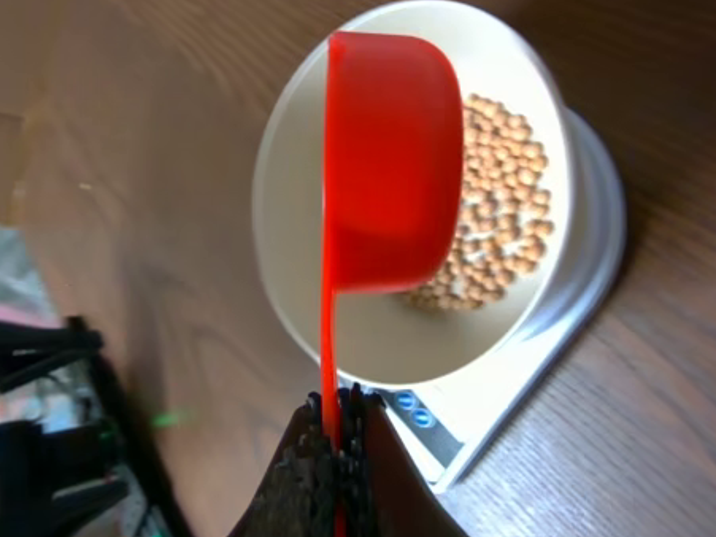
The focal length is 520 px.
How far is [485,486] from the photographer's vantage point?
1.004 feet

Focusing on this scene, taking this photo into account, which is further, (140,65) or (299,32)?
(140,65)

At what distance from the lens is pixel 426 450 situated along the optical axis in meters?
0.312

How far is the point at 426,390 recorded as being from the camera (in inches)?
12.15

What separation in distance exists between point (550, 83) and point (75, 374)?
64.4cm

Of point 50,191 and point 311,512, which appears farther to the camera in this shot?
point 50,191

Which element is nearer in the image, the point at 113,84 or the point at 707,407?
the point at 707,407

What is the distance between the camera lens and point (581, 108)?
0.273 m

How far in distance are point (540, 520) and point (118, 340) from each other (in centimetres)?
51.5

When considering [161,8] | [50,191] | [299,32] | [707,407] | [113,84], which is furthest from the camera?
[50,191]

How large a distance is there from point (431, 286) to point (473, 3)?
17.4cm

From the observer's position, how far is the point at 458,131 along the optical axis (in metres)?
0.105

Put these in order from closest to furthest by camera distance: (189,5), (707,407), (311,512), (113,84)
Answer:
(311,512) → (707,407) → (189,5) → (113,84)

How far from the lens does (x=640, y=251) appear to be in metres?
0.255

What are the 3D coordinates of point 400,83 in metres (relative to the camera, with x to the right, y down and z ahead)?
(0.008, -0.037, 0.102)

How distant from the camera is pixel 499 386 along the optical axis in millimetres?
278

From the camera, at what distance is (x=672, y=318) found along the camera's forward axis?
24.8 centimetres

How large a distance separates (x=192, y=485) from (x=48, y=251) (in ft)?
1.586

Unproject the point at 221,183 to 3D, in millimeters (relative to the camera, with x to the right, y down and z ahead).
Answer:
(-129, -80, 477)

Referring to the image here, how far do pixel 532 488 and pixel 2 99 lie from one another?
36.33 inches

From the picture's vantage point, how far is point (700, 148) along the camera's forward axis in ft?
0.788

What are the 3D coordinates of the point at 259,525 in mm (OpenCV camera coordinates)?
(-12, 31, 62)

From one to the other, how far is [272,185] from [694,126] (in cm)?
20.4
